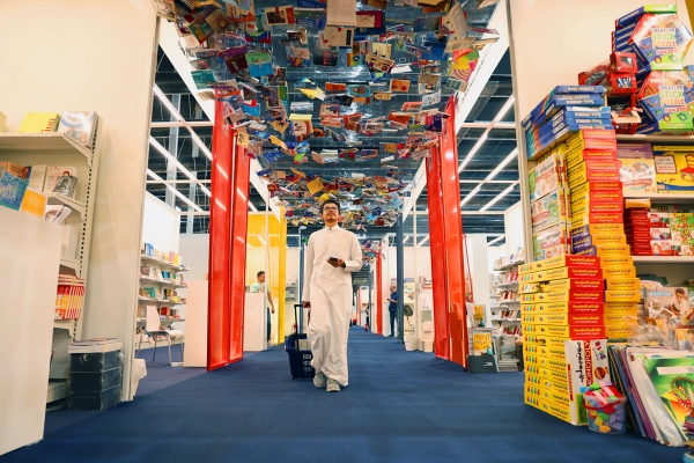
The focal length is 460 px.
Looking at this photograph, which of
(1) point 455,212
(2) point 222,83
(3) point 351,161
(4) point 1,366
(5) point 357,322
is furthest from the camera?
(5) point 357,322

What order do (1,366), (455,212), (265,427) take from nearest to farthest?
1. (1,366)
2. (265,427)
3. (455,212)

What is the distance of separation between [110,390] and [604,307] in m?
3.19

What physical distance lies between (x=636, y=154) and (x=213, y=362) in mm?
4626

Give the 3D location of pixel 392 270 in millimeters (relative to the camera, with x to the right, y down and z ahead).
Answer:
(1438, 1219, 14484)

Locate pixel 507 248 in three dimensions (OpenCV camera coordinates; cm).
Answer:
(401, 42, 1153)

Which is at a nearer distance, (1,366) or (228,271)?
(1,366)

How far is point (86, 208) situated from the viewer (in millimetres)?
3486

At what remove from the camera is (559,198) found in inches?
118

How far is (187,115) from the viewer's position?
8.30 metres

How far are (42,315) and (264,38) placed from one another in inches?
122

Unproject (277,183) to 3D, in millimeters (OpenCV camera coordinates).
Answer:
(-1371, -940, 9016)

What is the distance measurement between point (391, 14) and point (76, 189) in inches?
129

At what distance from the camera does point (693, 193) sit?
3049mm

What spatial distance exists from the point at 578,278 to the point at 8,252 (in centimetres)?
286

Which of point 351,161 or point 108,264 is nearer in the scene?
point 108,264

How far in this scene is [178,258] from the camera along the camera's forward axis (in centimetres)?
1119

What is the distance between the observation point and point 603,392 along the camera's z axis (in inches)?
93.0

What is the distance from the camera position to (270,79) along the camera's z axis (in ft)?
16.5

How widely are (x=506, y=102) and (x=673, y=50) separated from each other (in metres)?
4.17

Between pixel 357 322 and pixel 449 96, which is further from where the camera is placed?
pixel 357 322

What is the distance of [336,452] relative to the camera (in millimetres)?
1999

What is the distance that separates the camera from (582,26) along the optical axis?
3.71 m
